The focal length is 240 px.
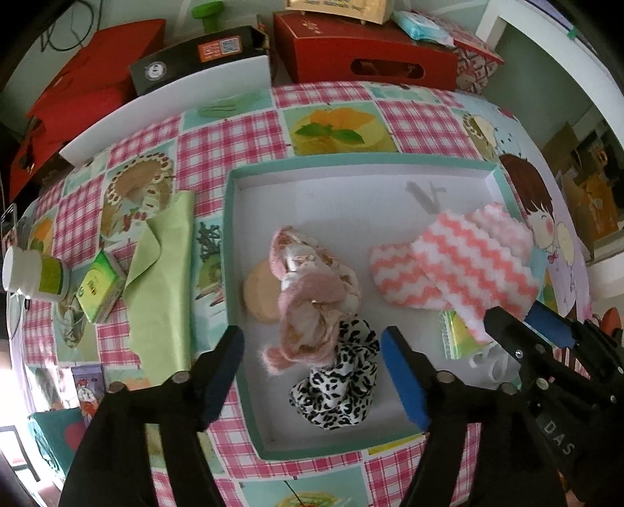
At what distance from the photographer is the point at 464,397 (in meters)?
0.060

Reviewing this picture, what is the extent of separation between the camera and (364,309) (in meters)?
0.182

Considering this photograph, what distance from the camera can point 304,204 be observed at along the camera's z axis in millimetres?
203

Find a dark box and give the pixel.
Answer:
(194, 66)

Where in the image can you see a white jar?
[31,273]

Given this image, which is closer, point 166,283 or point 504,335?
point 504,335

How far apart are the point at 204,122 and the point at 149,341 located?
247 mm

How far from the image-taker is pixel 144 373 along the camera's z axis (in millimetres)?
166

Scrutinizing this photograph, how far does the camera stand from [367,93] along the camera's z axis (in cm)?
24.6

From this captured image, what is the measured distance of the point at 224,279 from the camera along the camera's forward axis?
0.518 ft

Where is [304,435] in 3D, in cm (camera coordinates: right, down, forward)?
(-0.5, 13.3, 15.7)

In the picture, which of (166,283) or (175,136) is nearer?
(166,283)

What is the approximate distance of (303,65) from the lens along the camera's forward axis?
270mm

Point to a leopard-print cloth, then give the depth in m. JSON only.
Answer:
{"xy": [339, 385], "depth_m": 0.130}

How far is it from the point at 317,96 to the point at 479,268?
0.850 feet

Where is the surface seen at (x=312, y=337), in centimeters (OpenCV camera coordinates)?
(0.1, 3.8, 12.9)

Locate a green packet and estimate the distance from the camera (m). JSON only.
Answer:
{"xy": [456, 335], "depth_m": 0.156}

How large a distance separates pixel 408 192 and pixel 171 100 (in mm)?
342

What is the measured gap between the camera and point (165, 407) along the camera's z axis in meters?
0.058

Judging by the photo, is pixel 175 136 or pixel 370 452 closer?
pixel 370 452

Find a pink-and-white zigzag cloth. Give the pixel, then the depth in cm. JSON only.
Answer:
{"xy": [460, 265], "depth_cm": 14.1}

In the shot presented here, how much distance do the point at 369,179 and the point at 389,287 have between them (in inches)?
4.11

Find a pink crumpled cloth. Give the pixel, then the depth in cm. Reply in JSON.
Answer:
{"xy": [312, 300], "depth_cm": 13.4}
